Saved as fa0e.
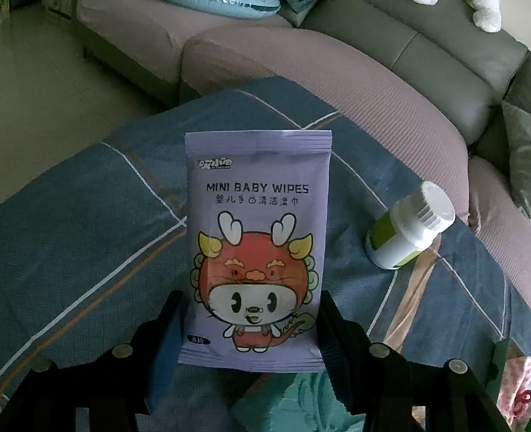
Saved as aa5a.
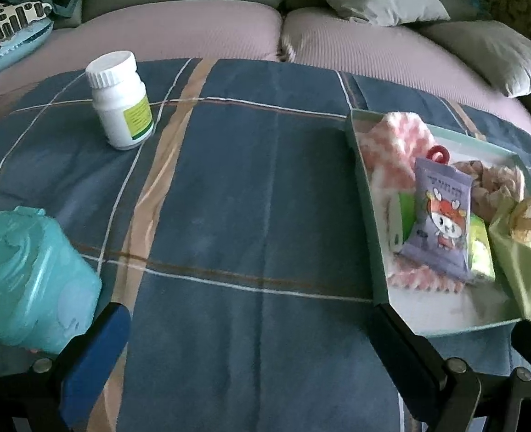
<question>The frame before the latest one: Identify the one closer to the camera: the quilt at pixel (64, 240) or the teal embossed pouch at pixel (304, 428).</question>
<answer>the teal embossed pouch</answer>
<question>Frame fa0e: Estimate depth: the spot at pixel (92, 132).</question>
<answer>about 84.1 cm</answer>
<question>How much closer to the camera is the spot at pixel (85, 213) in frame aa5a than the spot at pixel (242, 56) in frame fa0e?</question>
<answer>32.8 cm</answer>
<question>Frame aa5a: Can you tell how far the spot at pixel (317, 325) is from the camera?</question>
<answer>about 17.9 cm</answer>
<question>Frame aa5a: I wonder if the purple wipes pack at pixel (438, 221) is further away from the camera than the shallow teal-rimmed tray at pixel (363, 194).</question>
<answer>nope</answer>
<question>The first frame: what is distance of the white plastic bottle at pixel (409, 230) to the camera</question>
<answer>about 24.1 cm</answer>
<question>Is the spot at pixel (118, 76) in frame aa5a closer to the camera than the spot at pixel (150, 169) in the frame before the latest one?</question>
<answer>yep</answer>
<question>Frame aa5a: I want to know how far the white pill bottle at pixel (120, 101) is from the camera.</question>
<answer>about 22.4 cm</answer>
